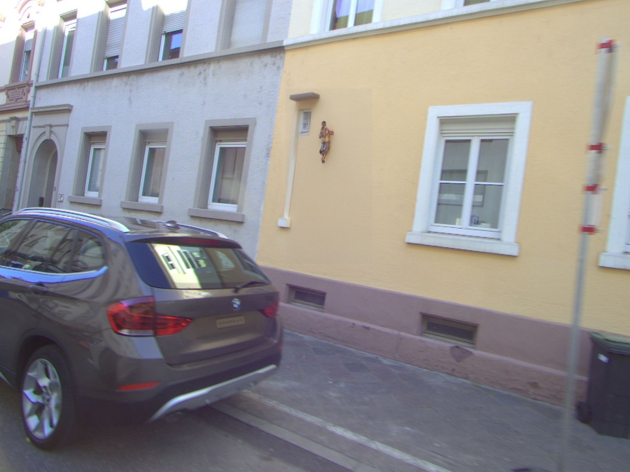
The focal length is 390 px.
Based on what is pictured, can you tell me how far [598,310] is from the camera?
167 inches

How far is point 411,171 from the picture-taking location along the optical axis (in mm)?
5682

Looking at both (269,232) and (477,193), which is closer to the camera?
(477,193)

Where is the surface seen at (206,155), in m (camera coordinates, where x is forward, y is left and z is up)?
(8.00, 2.20, 1.56)

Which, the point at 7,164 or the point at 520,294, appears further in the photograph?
the point at 7,164

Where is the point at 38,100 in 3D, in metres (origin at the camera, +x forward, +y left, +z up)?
(11.94, 8.18, 3.87)

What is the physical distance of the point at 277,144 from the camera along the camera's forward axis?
7074 mm

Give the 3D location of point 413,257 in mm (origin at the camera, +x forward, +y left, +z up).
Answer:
(5566, -1425, -306)

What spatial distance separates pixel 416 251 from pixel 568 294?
1930 mm

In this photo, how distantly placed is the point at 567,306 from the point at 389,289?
2.24 metres

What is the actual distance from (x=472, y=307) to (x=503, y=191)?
1.75 meters

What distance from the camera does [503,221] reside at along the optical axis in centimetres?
517

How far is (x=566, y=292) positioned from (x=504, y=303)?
690mm

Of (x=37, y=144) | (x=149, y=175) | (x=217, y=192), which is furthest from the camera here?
(x=37, y=144)

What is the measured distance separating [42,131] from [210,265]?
1085 cm

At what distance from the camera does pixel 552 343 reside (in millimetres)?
4497

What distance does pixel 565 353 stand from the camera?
444cm

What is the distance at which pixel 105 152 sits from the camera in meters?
9.82

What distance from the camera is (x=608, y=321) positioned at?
14.1 ft

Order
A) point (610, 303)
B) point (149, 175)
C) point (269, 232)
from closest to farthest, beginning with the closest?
1. point (610, 303)
2. point (269, 232)
3. point (149, 175)

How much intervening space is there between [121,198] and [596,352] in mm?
9465

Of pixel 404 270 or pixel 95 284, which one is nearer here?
pixel 95 284

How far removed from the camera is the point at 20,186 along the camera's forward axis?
11918mm
